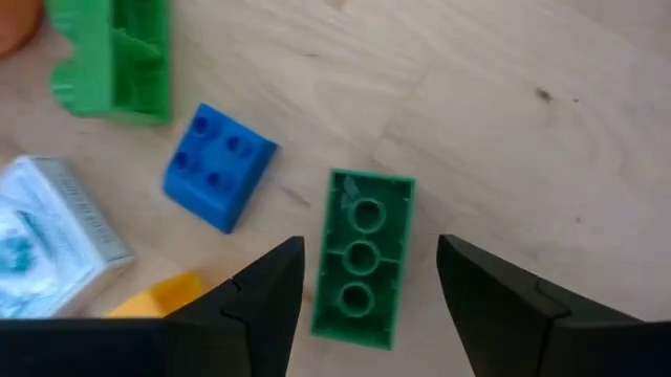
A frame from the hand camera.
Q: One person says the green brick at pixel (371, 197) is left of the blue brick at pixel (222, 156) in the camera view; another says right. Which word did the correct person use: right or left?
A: right
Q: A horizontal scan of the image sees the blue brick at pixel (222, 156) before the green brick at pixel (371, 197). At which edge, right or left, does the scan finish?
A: right
